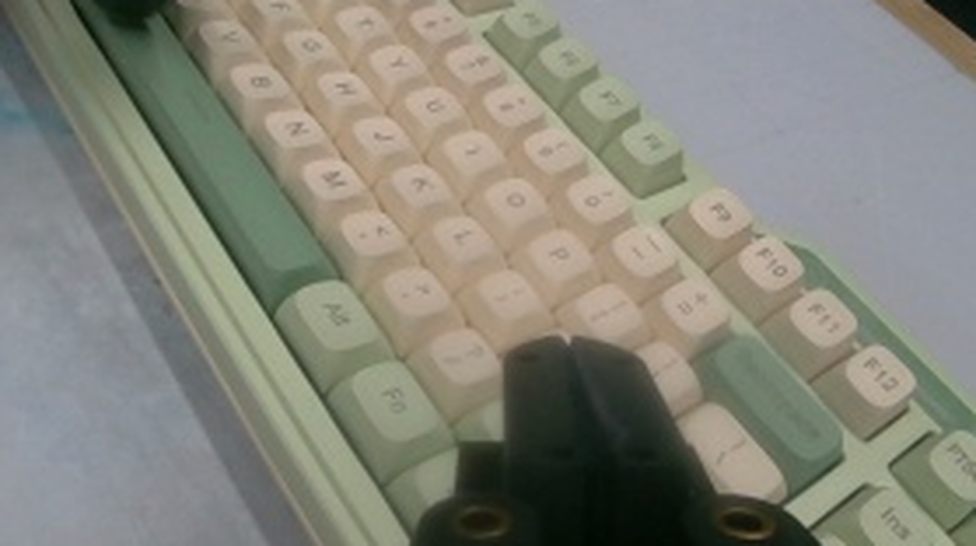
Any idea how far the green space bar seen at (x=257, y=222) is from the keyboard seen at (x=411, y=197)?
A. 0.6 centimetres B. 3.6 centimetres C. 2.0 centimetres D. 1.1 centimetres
B. 3.6 centimetres

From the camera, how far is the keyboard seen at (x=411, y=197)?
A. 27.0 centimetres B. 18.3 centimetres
B. 18.3 centimetres

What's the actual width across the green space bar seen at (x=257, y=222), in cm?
1.7 centimetres.

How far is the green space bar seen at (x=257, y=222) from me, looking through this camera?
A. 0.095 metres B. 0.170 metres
B. 0.170 metres

